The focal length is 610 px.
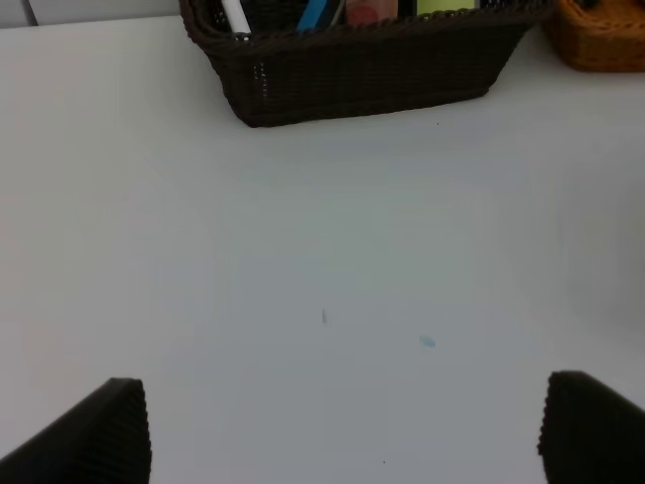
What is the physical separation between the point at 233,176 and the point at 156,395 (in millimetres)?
214

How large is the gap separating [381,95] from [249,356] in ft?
0.956

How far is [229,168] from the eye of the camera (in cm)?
56.0

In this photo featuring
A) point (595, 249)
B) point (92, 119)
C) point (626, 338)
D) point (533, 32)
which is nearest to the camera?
point (626, 338)

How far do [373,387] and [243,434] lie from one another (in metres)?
0.093

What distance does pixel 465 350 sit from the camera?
1.460ft

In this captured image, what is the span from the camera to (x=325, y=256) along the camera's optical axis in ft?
1.632

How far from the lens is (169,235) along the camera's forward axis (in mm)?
506

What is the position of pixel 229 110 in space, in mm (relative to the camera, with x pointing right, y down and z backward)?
(-92, -128, -614)

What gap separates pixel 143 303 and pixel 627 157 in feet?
1.509

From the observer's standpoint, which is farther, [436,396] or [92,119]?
[92,119]

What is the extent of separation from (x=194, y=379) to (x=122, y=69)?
379mm

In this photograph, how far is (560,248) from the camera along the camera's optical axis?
51.1 centimetres

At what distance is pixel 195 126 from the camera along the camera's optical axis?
1.954ft

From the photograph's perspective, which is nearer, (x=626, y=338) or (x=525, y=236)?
(x=626, y=338)

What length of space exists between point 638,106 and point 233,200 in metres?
0.431

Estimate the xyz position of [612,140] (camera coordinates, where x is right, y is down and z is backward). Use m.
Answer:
(0.283, -0.095, -0.603)

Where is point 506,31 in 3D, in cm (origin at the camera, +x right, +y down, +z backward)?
(16.5, -18.4, -55.1)

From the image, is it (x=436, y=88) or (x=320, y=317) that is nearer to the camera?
(x=320, y=317)

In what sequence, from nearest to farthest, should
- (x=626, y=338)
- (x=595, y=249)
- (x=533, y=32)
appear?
(x=626, y=338) < (x=595, y=249) < (x=533, y=32)

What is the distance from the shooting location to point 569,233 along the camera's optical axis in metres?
0.522

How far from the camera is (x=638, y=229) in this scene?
528 millimetres

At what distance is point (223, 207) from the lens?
1.735 ft
